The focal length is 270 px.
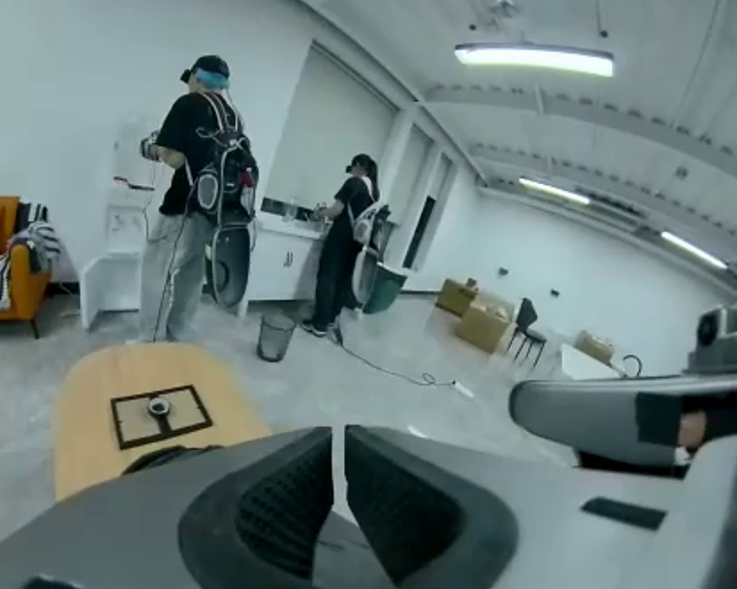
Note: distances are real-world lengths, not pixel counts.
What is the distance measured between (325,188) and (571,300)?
4.76 metres

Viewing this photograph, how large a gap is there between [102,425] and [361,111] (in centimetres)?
332.1

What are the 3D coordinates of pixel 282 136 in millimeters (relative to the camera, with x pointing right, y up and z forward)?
(-738, 1429, 2140)

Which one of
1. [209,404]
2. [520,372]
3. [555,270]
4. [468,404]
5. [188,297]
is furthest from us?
[555,270]

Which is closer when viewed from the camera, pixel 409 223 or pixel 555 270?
pixel 409 223

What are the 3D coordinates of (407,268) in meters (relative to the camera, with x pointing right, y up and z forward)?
(0.699, 0.461, 4.767)

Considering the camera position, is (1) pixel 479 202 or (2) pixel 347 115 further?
(1) pixel 479 202

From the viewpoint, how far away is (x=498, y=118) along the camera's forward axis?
3014mm

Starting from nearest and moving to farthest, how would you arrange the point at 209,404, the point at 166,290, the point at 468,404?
1. the point at 209,404
2. the point at 166,290
3. the point at 468,404

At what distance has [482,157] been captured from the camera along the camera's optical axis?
4.07 m

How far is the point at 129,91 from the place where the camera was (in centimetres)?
104.4

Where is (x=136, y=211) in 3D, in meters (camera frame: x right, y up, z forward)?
(-1.364, 0.513, 1.228)

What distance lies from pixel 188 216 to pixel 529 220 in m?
5.72

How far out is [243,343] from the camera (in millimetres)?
1640

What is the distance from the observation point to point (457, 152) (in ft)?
14.06

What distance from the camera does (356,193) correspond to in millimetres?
1996

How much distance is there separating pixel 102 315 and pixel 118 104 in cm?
135.1

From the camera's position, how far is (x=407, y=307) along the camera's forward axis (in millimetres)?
3909

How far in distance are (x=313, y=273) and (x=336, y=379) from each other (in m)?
1.02

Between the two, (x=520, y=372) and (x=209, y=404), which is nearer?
(x=209, y=404)

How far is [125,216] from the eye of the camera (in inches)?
46.78

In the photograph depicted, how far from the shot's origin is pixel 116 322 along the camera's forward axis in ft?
4.10

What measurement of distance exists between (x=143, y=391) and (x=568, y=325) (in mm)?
5862
